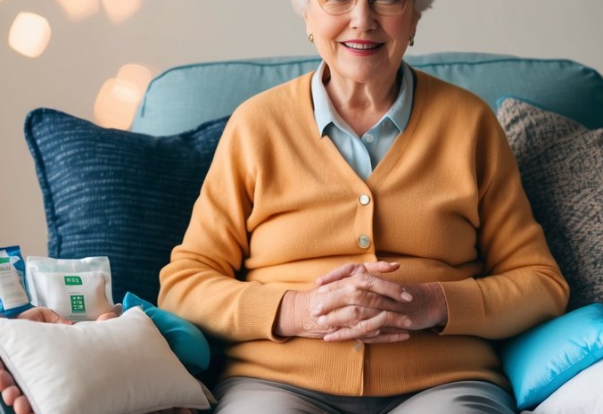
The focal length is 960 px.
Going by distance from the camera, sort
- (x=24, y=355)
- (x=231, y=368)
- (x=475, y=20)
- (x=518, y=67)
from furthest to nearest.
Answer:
(x=475, y=20)
(x=518, y=67)
(x=231, y=368)
(x=24, y=355)

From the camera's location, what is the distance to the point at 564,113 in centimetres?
197

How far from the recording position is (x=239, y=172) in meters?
1.66

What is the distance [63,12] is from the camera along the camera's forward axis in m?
2.52

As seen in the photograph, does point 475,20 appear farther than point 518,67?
Yes

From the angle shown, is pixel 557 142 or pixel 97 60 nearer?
pixel 557 142

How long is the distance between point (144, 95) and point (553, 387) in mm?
1121

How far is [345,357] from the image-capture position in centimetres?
150

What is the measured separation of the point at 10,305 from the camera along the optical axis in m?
1.58

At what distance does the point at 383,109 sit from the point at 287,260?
1.05 feet

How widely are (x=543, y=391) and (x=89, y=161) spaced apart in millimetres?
902

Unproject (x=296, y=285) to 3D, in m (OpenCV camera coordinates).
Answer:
(-0.01, 0.13, 1.60)

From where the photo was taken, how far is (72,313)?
159cm

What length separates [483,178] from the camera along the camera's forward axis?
1.67 meters

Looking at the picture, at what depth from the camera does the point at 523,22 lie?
2.43 meters

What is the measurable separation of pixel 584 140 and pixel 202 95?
2.61 feet

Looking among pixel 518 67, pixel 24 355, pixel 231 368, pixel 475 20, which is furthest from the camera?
pixel 475 20

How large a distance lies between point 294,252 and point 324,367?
0.69 feet

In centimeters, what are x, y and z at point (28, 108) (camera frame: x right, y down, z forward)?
(-71, -26, 257)

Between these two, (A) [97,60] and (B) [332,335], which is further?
(A) [97,60]

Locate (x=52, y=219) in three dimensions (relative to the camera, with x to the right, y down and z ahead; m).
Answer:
(-0.46, 0.02, 1.81)

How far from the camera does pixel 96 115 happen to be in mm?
2550

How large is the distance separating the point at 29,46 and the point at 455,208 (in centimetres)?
140
